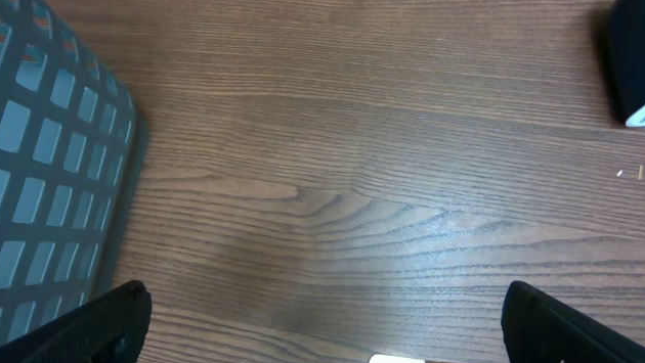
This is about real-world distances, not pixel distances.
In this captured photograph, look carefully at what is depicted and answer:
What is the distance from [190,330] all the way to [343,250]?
0.485 feet

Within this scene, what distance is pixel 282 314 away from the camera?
280 millimetres

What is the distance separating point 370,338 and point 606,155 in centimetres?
26.1

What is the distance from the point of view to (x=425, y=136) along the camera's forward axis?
1.009ft

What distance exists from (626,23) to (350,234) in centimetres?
29.0

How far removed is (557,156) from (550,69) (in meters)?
0.088

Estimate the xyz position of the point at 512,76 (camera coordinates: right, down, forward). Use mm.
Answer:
(181, -100, 315)

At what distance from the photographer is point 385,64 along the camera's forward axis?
12.90 inches

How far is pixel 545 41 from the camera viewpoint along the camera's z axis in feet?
1.052

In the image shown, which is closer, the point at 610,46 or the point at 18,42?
the point at 18,42

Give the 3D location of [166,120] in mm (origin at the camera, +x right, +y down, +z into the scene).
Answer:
(-157, -62, 332)

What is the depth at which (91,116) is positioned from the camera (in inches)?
9.27

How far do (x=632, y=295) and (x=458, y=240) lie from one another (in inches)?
5.47

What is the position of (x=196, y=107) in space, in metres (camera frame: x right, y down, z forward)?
(-0.127, -0.074, 0.333)

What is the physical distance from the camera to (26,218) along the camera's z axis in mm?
189

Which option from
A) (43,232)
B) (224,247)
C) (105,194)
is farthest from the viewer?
(224,247)

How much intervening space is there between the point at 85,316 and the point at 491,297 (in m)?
0.284

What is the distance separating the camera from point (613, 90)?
0.999 feet

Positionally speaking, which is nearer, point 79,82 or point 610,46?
point 79,82

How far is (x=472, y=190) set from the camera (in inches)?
11.52

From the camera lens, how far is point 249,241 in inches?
11.68

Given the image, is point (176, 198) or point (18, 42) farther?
point (176, 198)

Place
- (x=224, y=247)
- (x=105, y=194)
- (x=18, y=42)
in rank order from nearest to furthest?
(x=18, y=42) → (x=105, y=194) → (x=224, y=247)
